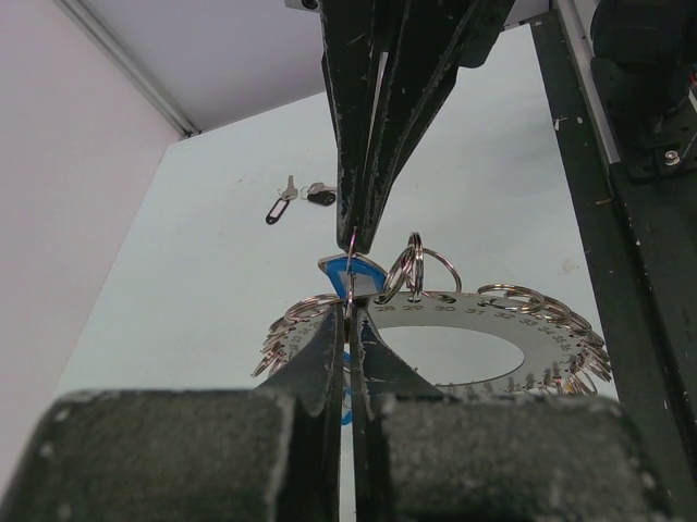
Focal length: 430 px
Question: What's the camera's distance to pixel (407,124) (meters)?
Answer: 0.127 m

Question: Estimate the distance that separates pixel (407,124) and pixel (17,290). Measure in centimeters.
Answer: 66.4 cm

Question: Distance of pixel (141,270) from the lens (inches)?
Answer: 26.7 in

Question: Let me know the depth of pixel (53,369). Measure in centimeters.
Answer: 60.7 cm

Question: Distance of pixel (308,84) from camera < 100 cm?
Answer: yes

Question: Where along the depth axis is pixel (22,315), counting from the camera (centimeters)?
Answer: 58.2 cm

